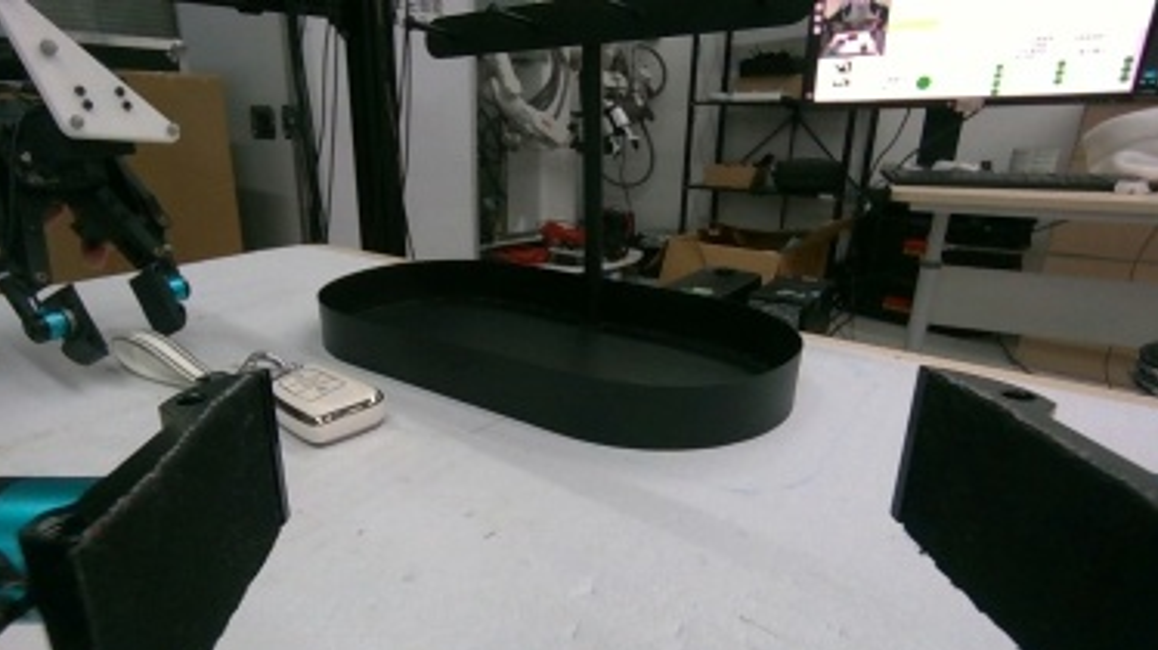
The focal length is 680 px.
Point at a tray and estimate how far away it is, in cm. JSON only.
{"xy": [642, 366], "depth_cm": 37.5}
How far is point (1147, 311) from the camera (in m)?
1.46
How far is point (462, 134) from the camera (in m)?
2.81
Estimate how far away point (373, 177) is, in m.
1.46
